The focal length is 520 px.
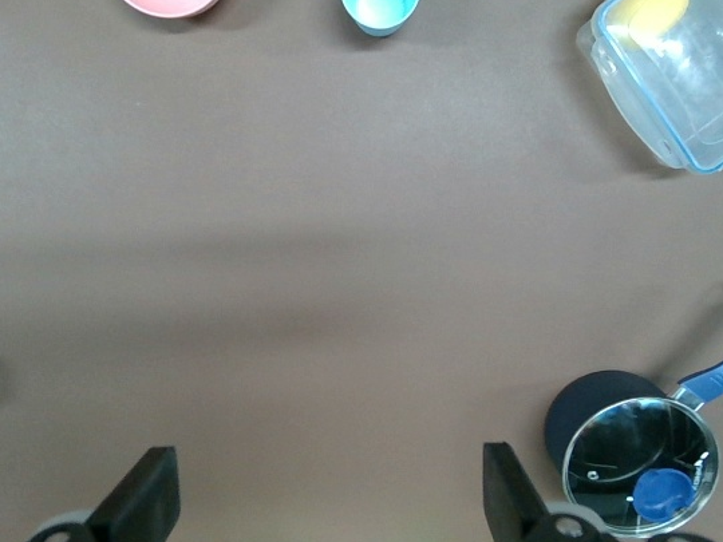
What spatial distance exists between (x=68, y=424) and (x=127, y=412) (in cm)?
8.1

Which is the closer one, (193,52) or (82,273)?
(193,52)

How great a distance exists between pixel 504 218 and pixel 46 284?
0.552 metres

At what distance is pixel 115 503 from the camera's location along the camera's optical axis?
0.118 metres

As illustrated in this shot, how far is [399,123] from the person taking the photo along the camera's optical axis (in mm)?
575

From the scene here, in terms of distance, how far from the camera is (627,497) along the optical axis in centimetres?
58.6

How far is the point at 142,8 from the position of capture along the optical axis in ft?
1.678

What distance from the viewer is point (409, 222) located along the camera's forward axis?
0.598m

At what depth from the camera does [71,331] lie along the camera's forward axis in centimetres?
63.9

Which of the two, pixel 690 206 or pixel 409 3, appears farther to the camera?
pixel 690 206

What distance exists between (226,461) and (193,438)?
52mm

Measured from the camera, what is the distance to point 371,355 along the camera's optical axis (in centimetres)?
63.4

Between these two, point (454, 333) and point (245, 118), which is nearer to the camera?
point (245, 118)

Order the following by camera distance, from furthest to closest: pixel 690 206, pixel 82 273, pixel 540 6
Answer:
pixel 82 273, pixel 690 206, pixel 540 6

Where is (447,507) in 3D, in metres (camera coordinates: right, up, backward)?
(0.113, -0.309, -0.678)

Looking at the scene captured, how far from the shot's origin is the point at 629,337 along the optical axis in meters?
0.620

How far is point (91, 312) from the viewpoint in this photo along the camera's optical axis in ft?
2.076

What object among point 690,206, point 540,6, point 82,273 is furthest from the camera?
point 82,273

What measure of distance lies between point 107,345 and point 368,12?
1.635 ft

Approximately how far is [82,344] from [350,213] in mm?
370

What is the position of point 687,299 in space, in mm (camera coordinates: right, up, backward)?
(387, -33, -607)

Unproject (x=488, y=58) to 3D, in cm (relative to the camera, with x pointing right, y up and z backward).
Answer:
(13.8, 23.2, -55.7)

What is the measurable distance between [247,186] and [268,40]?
6.35 inches
